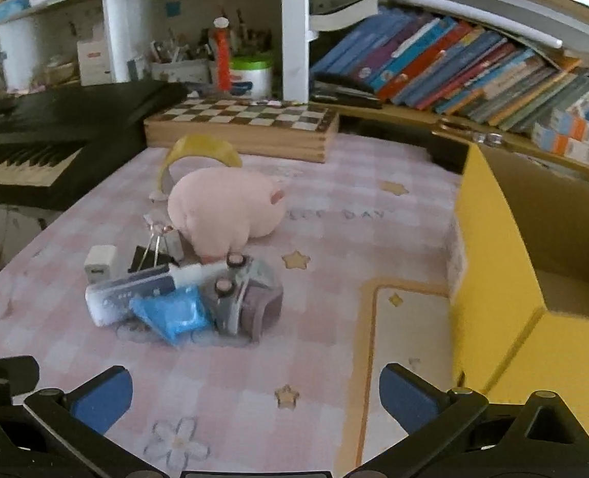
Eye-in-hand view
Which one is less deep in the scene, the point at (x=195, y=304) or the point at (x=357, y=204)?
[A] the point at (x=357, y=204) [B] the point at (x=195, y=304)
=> [B]
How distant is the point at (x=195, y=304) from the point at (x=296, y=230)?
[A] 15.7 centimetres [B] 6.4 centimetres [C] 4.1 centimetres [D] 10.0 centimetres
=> [A]
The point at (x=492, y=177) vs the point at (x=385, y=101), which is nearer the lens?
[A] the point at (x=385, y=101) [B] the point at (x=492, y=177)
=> [B]
